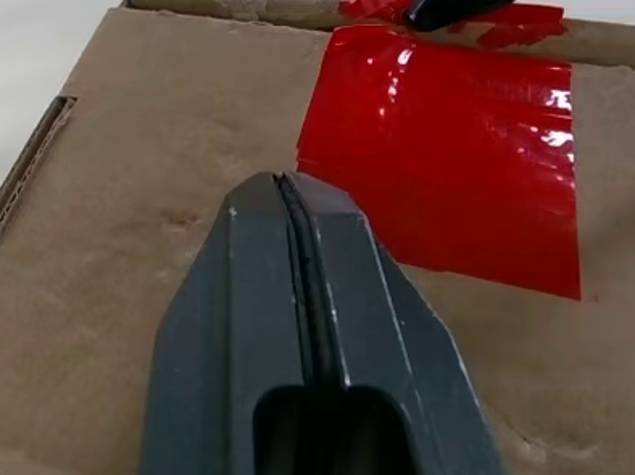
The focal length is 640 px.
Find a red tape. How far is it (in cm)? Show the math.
Position in the image: (453, 155)
Opposite edges: (304, 127), (574, 182)
Size in pixels = √((574 - 304)² + (182 - 127)²) = 276 px
Actual size ≈ 4.7 cm
Distance = focal length · actual size / size in pixels = 640 · 4.7 / 276 = 10.9 cm
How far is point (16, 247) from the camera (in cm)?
11.1
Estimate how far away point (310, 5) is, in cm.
13.3
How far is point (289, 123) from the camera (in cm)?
11.9
